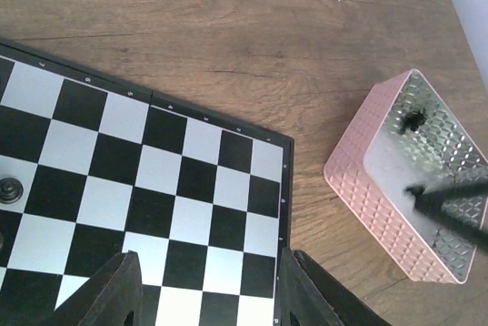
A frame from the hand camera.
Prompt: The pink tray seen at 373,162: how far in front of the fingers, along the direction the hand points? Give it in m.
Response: 0.282m

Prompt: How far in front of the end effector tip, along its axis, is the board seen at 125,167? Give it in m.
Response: 0.150m

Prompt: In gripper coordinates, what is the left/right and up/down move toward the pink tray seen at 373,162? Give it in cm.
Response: right 18.5cm and down 11.7cm

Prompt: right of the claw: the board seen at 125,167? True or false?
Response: false

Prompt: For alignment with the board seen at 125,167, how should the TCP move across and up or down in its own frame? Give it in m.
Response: left 0.060m and down 0.050m

